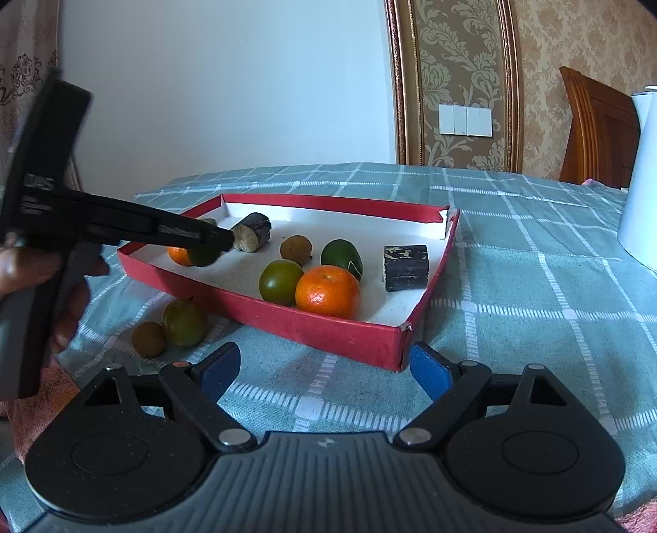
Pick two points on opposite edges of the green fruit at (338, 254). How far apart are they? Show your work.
True span ≈ 3.4 cm
Edges: (324, 248), (362, 264)
Span in the image = √((362 − 324)² + (264 − 248)²) = 41 px
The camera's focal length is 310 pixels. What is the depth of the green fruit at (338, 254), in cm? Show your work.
Distance from the camera = focal length × true span / span in the image = 310 × 3.4 / 41 = 25.7 cm
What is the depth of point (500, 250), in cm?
28.1
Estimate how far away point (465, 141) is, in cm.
78.4
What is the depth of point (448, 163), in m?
0.823
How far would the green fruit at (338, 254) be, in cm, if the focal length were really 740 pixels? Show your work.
Distance from the camera = focal length × true span / span in the image = 740 × 3.4 / 41 = 61.4 cm
